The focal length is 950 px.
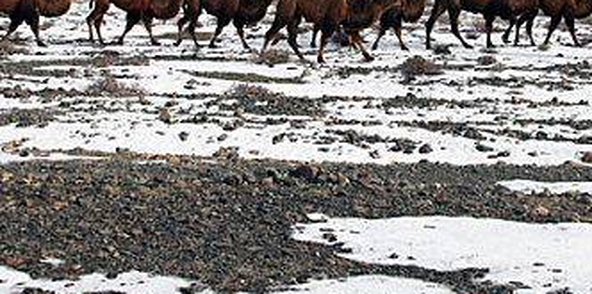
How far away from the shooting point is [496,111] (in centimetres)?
1335

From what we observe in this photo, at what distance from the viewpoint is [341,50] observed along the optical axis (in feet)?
74.9

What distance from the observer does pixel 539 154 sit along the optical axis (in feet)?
34.1

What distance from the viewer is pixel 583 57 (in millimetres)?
21314

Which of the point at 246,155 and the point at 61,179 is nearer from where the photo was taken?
the point at 61,179

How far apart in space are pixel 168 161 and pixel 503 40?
17580 mm

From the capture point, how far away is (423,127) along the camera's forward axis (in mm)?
11837

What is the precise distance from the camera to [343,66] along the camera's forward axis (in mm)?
18808

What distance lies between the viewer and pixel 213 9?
23126mm

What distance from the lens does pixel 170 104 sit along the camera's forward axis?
13.0 metres

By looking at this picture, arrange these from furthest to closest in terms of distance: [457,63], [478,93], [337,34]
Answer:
[337,34], [457,63], [478,93]

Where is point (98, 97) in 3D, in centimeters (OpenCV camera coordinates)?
(-282, -71, 1356)

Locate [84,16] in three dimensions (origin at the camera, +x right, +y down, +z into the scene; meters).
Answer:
(-7.15, -4.39, 32.25)

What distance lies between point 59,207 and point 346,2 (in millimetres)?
13726

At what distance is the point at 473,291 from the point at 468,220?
179 centimetres

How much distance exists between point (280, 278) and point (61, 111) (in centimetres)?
770

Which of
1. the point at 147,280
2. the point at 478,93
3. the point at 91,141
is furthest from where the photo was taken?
the point at 478,93

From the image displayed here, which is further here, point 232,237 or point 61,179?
point 61,179

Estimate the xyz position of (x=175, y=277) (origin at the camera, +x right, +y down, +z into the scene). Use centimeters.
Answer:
(-67, 72, 520)

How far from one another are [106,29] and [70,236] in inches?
898

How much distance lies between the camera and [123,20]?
3244 centimetres

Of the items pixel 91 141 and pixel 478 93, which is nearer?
pixel 91 141

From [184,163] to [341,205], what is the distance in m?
2.74
